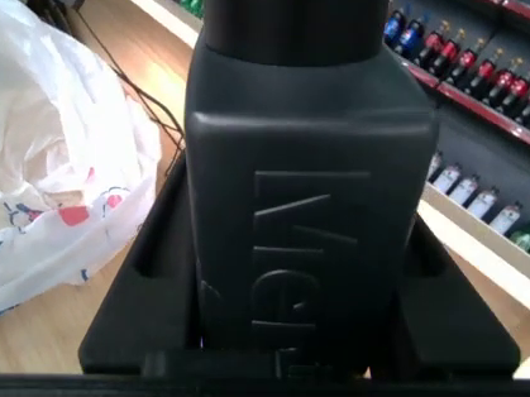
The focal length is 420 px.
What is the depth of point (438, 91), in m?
1.76
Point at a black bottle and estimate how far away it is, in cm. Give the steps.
Position in the image: (310, 111)
Endpoints: (187, 157), (430, 157)
Size in pixels = 430 - 187 = 243 px
Actual size ≈ 3.5 cm
Depth = focal length * actual size / size in pixels = 420 * 3.5 / 243 = 6.0 cm
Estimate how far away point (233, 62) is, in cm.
6.6
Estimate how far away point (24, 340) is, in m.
0.26
